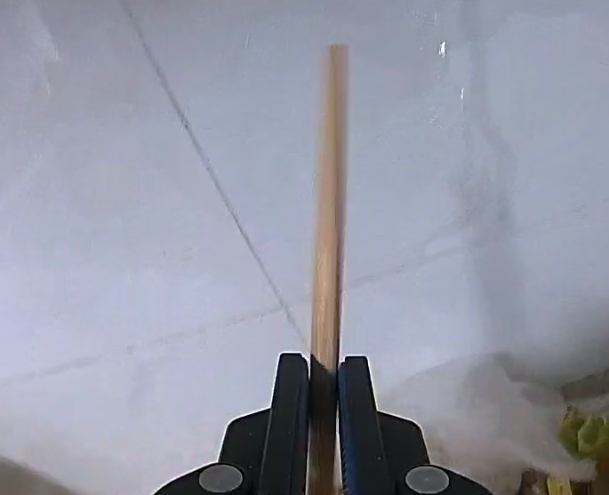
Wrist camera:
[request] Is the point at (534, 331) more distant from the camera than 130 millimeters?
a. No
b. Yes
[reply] b.
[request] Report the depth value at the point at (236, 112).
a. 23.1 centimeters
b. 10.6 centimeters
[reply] a.
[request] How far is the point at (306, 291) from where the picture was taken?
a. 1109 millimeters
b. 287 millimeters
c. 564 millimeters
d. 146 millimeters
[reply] b.
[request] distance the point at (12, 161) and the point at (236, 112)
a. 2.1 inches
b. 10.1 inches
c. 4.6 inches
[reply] c.
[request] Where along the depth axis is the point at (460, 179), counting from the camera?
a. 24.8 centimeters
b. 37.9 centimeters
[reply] a.
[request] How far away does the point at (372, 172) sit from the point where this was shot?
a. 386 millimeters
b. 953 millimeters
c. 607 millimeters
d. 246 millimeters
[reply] d.
